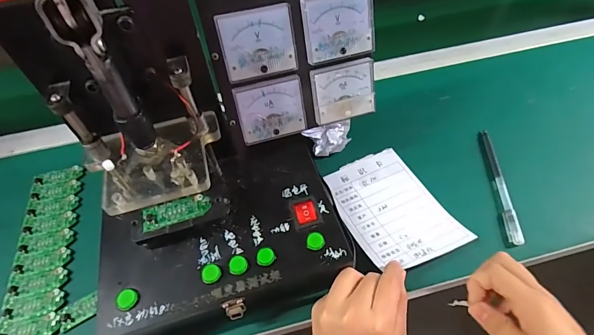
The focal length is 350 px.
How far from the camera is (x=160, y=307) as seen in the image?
28.8 cm

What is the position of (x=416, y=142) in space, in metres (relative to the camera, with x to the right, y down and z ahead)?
(0.154, -0.032, 0.449)

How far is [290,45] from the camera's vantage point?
1.053 ft

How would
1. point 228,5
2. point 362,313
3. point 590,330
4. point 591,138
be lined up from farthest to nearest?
point 590,330, point 591,138, point 228,5, point 362,313

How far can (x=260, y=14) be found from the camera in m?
0.30

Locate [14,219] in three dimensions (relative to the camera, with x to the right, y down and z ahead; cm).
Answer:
(-31.8, 5.8, 39.3)

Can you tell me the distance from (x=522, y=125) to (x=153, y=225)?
0.45 m

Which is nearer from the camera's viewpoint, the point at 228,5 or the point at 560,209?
the point at 228,5

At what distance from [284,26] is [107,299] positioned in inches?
10.93

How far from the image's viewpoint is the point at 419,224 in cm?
37.1

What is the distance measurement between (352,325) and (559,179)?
31.2 centimetres

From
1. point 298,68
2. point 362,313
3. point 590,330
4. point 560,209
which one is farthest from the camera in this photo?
point 590,330

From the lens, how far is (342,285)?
30.1cm

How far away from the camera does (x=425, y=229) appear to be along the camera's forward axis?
1.200ft

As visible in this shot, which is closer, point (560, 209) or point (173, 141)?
point (173, 141)

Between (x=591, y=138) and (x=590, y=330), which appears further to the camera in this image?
(x=590, y=330)

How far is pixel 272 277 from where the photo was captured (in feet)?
0.98

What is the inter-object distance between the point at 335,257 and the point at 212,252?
110 millimetres

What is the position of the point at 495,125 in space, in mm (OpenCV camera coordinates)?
(256, -55, 449)

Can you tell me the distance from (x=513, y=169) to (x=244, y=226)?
1.041 ft

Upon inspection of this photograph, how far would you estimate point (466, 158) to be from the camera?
42.5 centimetres

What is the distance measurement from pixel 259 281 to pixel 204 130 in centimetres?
13.8

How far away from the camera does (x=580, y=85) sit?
19.34 inches
